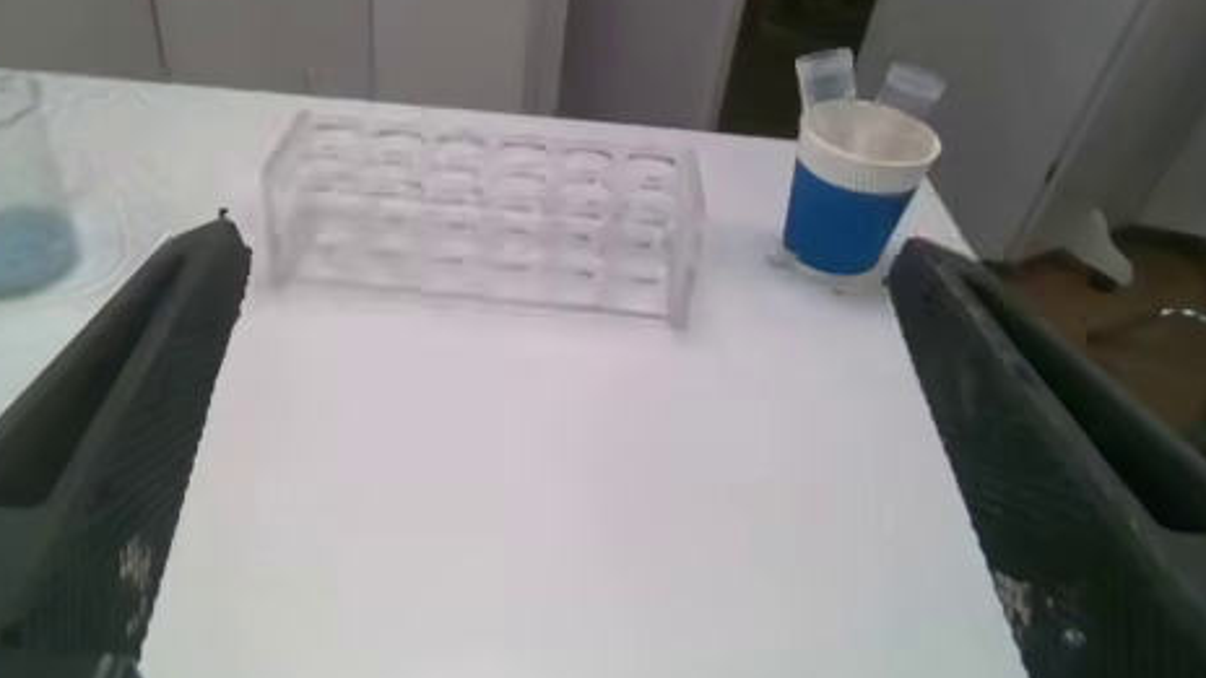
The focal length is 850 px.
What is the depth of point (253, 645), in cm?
32.0
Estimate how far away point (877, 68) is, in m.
1.576
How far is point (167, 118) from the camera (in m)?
0.648
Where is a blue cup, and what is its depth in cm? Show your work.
Location: (872, 146)
Edge pixels: (804, 266), (883, 108)
Apparent size = √((883 - 804)² + (266 - 108)²) = 177 px
Physical size ≈ 10.3 cm
Depth = focal length × physical size / apparent size = 850 × 10.3 / 177 = 49.5 cm
